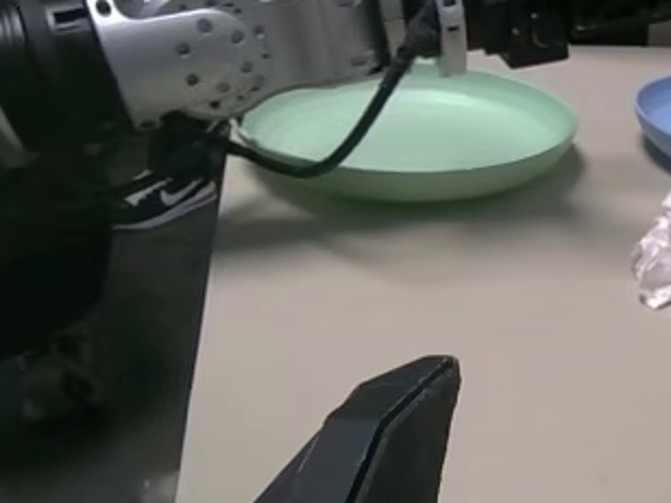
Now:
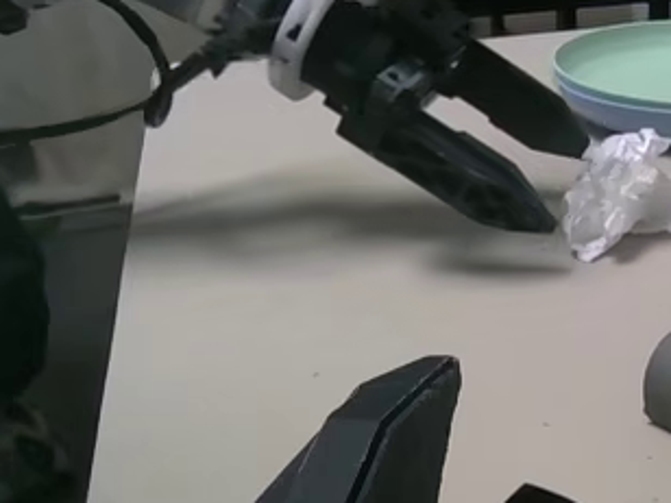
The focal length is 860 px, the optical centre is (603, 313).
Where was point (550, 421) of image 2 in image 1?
[610, 475]
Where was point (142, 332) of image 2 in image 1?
[230, 327]
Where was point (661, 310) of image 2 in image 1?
out of view
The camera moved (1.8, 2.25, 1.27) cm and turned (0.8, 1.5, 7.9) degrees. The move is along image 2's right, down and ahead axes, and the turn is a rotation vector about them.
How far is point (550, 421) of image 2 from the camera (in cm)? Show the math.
Same point in image 1: (610, 475)
Lens distortion: small
Without the rotation = (610, 475) rotated by (-0.8, -1.5, -7.9) degrees = (611, 486)
Parallax in y = 486 - 421 = 65 px
Pixels from centre = 486 - 313 = 173 px
Depth = (focal length * move down - pixels from centre * move ahead) / parallax = (860 * 2.25 - 173 * 1.27) / 65 = (1935 - 219.71) / 65 = 1715.29 / 65 = 26.4 cm
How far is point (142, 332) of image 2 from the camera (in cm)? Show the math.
Same point in image 1: (230, 327)
Lens distortion: too large to triangulate
Depth by eye ~ 29.5 cm
